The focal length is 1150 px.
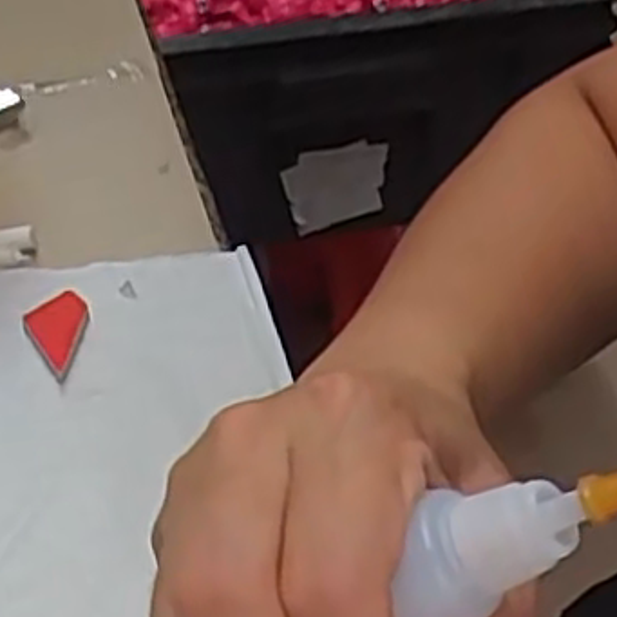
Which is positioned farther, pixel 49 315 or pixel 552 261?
pixel 49 315

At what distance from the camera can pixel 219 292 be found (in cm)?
41.2

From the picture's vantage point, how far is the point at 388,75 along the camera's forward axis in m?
0.722

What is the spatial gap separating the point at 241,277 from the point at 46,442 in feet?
0.324

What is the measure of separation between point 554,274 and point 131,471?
0.137 metres

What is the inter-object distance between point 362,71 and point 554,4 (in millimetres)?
121

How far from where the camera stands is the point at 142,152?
0.474m

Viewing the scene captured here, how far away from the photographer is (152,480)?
0.344m

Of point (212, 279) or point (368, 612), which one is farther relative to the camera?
point (212, 279)

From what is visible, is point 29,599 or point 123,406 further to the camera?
point 123,406

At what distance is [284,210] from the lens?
791 millimetres

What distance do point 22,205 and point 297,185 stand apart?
344 millimetres

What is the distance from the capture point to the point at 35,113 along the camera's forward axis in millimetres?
483

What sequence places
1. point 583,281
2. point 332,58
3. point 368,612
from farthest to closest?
point 332,58, point 583,281, point 368,612

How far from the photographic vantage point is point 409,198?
31.85 inches

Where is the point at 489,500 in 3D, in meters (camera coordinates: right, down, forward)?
(0.030, 0.032, 0.193)

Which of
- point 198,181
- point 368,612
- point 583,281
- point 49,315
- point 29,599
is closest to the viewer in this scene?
point 368,612

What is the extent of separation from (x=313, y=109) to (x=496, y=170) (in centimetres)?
36.2

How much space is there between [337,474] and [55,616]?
0.149 m

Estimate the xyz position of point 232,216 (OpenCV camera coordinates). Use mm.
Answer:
(-51, -61, 777)

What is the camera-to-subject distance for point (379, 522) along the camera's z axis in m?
0.187

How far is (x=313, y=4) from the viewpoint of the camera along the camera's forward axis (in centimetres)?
83.8

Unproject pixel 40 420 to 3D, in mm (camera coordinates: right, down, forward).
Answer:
(-86, 36, 364)
